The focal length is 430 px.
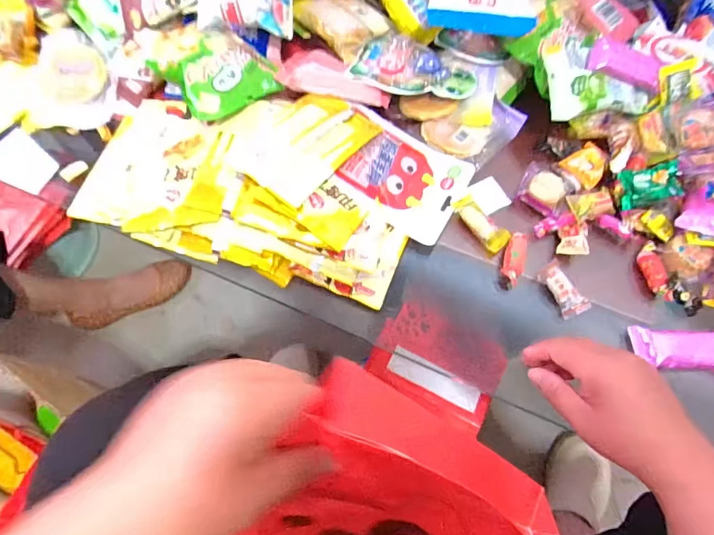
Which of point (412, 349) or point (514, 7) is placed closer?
point (514, 7)

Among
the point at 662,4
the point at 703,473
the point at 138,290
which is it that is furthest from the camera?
the point at 138,290

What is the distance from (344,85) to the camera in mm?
505

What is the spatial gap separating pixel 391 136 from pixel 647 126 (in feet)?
0.99

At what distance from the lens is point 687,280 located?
1.464ft

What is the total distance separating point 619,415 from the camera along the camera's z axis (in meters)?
0.32

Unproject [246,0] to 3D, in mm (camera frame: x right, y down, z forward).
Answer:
(-125, -305, 492)

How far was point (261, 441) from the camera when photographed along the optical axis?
219 millimetres

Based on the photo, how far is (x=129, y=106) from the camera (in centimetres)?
53.8

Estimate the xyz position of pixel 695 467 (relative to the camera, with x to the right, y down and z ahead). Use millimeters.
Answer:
(243, 143, 305)

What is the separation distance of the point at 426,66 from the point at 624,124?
0.24 metres

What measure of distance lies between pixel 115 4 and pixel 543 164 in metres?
0.61

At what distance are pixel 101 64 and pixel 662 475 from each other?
0.72m

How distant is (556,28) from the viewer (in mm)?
497

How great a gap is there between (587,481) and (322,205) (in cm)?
66.4

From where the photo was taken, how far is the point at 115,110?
543mm

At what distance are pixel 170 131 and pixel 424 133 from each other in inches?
11.58

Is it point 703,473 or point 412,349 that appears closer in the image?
point 703,473

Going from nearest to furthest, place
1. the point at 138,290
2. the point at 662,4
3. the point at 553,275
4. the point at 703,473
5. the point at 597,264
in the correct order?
the point at 703,473 → the point at 553,275 → the point at 597,264 → the point at 662,4 → the point at 138,290

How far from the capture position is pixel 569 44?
0.50 m

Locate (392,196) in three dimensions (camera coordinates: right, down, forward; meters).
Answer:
(0.041, -0.079, 0.478)

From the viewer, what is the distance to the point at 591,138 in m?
0.51

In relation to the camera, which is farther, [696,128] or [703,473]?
[696,128]
